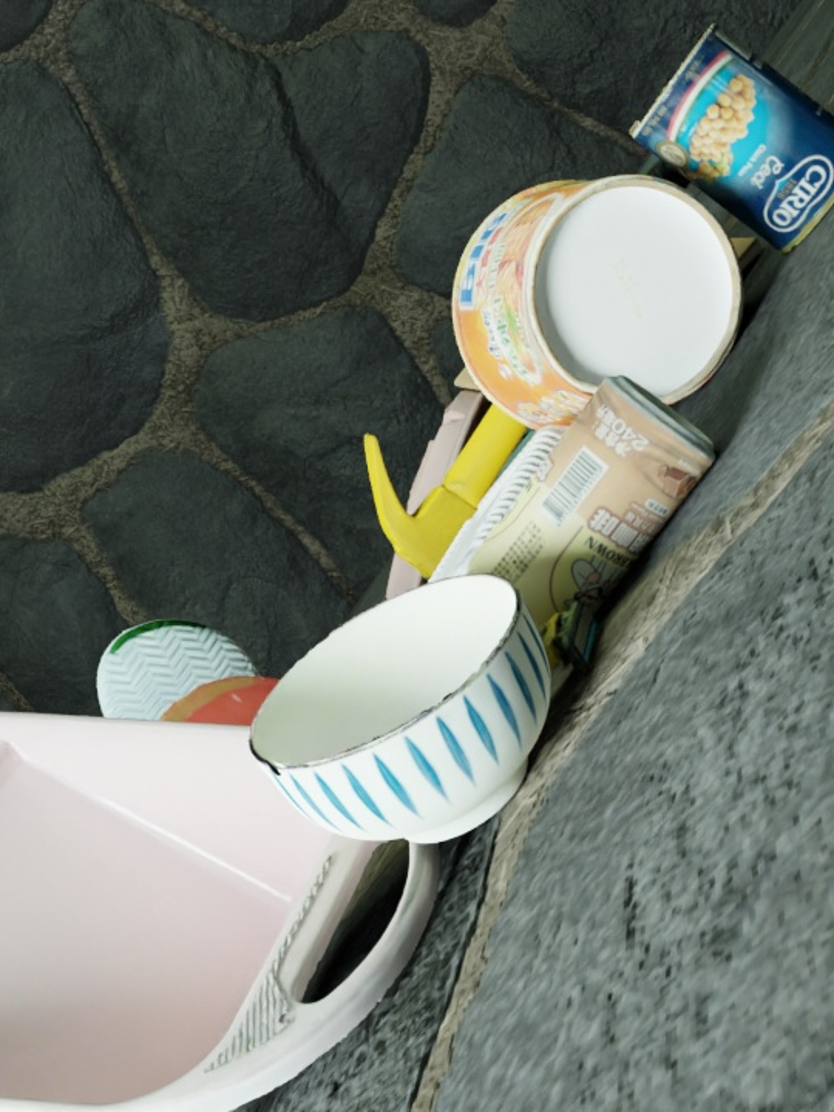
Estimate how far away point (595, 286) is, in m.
0.73
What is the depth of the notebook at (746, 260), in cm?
96.1
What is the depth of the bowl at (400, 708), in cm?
53.9
